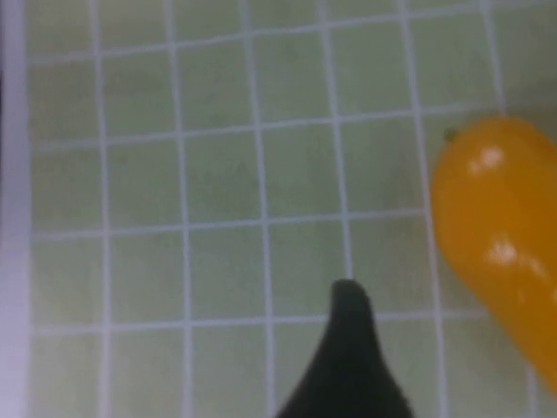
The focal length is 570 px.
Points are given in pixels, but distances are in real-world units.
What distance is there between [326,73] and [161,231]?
0.112 metres

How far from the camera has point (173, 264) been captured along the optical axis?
0.916 feet

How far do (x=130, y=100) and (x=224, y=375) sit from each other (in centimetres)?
14.3

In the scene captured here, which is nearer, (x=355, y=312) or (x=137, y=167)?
(x=355, y=312)

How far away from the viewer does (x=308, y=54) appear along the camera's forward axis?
11.01 inches

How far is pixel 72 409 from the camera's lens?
27.6 centimetres

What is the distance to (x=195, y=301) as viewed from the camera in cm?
27.7

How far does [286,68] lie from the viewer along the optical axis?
0.919 ft

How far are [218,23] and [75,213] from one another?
11.8cm

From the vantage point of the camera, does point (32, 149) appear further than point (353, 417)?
Yes

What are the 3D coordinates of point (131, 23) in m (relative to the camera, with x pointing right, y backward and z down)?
(-0.074, -0.290, -0.093)

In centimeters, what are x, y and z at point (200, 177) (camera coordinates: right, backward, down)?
(-3.8, -28.1, -1.6)

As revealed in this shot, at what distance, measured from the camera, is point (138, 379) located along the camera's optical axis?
0.275m

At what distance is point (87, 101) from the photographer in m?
0.290

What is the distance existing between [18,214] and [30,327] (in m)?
0.057

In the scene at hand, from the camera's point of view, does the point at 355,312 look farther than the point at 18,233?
No

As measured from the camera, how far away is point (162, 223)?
0.923 ft

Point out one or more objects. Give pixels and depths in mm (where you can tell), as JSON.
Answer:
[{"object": "mango", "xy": [515, 253]}, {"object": "pale strip", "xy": [11, 216], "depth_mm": 289}]
